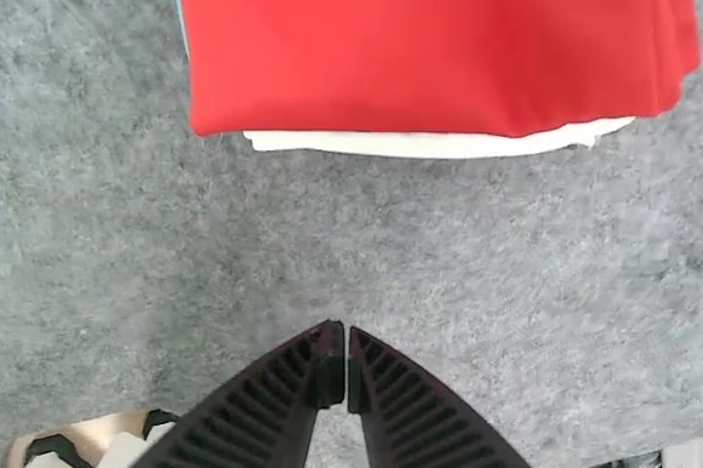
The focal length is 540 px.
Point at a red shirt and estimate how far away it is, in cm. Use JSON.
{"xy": [430, 44], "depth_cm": 15.4}
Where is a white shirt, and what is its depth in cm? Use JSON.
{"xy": [421, 144], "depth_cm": 19.4}
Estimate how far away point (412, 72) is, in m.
0.16
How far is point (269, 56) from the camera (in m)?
0.15
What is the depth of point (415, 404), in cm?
10.3
